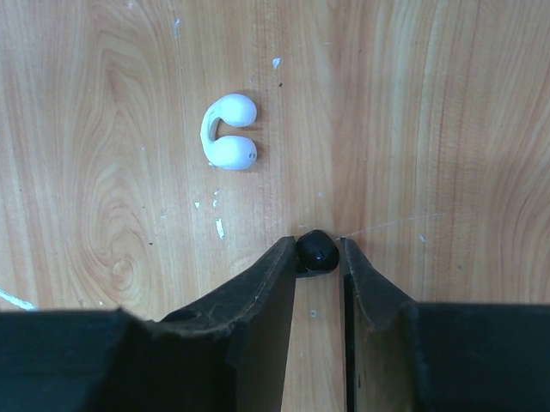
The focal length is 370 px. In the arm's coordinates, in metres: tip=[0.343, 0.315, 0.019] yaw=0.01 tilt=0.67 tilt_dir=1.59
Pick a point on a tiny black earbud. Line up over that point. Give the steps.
Tiny black earbud: at (317, 251)
Spot straight below the gripper: (314, 248)
Error right in the image ≈ 0.001 m
Error up in the image ≈ 0.000 m
Image right, in the arm's axes = (cos(yaw), sin(yaw)) = (cos(0.01), sin(0.01)) = (1.000, 0.010)
Image up, in the arm's axes = (-sin(yaw), cos(yaw)) = (-0.010, 1.000)
Move = error right * image right + error up * image up = 0.001 * (1.000, 0.010) + 0.000 * (-0.010, 1.000) = (0.001, 0.000) m
Goal = tip + move = (0.343, 0.315) + (0.001, 0.000) = (0.344, 0.315) m
Length of the move = sqrt(0.001^2 + 0.000^2) = 0.001 m
Lined up before moving (within 0.02 m)? 0.001 < 0.02, so yes
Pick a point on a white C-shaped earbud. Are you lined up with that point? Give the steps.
White C-shaped earbud: at (233, 153)
Spot straight below the gripper: (314, 248)
Error right in the image ≈ -0.029 m
Error up in the image ≈ 0.038 m
Image right, in the arm's axes = (cos(yaw), sin(yaw)) = (cos(0.01), sin(0.01)) = (1.000, 0.010)
Image up, in the arm's axes = (-sin(yaw), cos(yaw)) = (-0.010, 1.000)
Move = error right * image right + error up * image up = -0.029 * (1.000, 0.010) + 0.038 * (-0.010, 1.000) = (-0.029, 0.038) m
Goal = tip + move = (0.343, 0.315) + (-0.029, 0.038) = (0.314, 0.353) m
Length of the move = sqrt((-0.029)^2 + 0.038^2) = 0.048 m
Lined up (within 0.02 m)? 0.048 >= 0.02, so no
